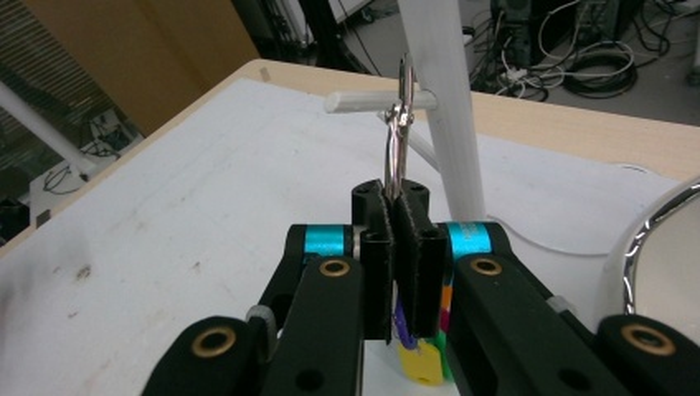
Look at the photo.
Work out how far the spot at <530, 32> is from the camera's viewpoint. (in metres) I'd estimate 1.36 metres.
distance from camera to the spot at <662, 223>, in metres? It's roughly 0.13 metres from the lens.
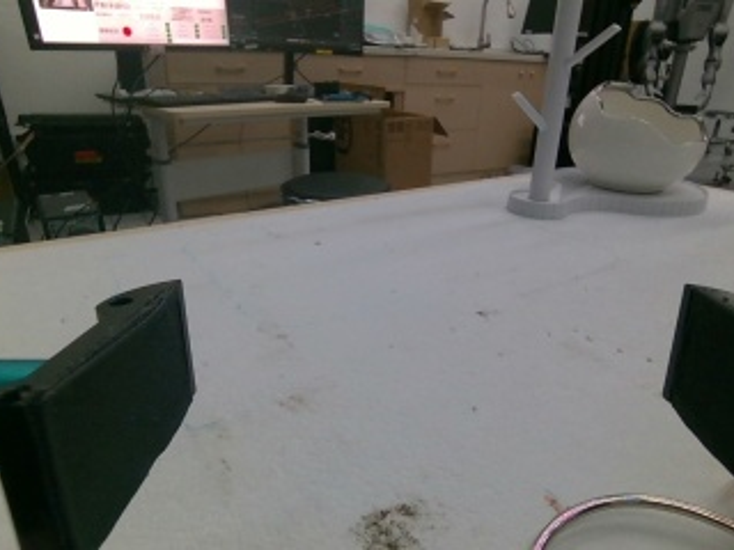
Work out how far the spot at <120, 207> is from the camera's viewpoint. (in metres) I'd estimate 2.16 metres.
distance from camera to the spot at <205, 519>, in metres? It's roughly 0.16 metres from the lens.
